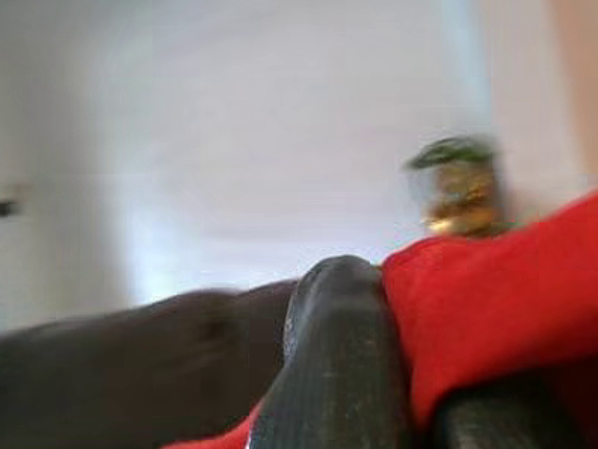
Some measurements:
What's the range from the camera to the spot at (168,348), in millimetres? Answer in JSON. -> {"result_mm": 784}
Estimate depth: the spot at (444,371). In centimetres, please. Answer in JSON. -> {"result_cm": 5.8}
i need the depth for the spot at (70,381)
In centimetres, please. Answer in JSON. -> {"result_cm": 81.4}
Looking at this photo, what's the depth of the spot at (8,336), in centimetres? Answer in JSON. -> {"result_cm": 89.6}
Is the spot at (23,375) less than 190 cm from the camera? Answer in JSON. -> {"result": true}
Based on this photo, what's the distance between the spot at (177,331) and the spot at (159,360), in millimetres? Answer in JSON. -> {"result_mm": 42}
